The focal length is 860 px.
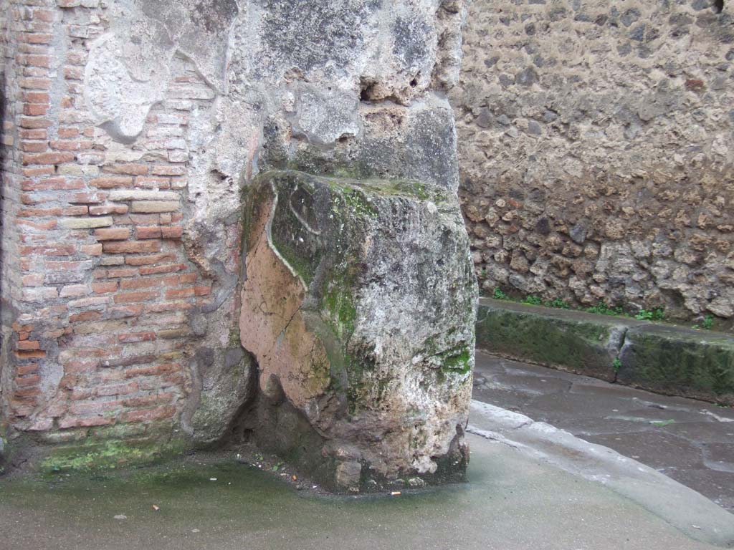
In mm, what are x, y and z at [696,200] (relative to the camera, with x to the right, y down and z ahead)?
(2384, -537, 6246)

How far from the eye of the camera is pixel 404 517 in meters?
2.85

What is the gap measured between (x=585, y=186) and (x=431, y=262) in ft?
14.0

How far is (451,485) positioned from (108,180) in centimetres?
165

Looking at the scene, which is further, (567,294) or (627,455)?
(567,294)

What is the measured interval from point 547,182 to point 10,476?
528 cm

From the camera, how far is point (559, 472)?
3.45m

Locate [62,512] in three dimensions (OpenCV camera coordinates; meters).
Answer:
(-0.97, 0.76, 2.74)

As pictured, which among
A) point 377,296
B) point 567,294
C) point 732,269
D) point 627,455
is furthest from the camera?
point 567,294

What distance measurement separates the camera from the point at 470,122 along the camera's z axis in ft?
25.4

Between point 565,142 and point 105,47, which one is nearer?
point 105,47

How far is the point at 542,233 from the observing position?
24.0ft

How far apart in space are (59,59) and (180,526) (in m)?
1.58

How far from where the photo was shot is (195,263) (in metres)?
3.26

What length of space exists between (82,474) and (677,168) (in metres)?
4.88

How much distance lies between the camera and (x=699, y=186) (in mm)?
6230

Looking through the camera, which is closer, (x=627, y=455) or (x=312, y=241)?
(x=312, y=241)

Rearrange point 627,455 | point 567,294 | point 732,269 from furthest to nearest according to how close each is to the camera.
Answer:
point 567,294 → point 732,269 → point 627,455

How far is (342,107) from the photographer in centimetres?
341

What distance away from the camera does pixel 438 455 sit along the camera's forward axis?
3137 mm

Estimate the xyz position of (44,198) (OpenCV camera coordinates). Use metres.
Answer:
(-1.09, -0.26, 2.93)

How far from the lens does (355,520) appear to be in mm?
2805

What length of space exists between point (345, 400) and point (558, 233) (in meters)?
4.67
